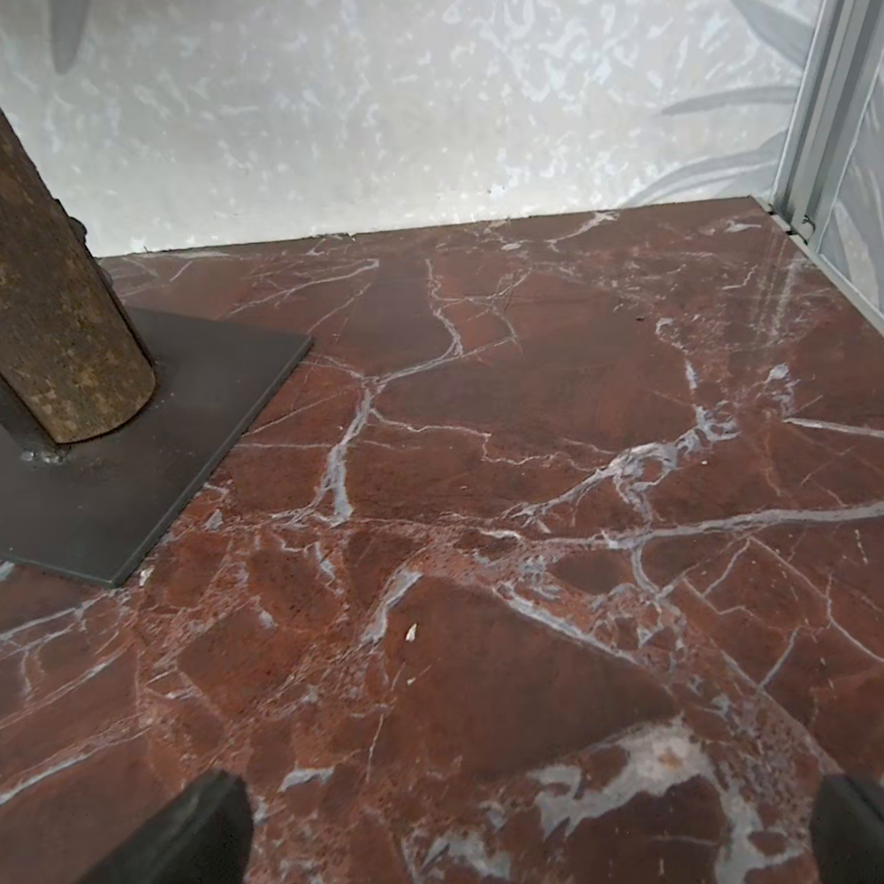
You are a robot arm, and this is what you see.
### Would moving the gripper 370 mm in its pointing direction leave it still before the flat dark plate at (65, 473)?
nope

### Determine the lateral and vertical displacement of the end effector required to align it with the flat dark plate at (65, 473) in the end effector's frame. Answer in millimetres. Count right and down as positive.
-194, 29

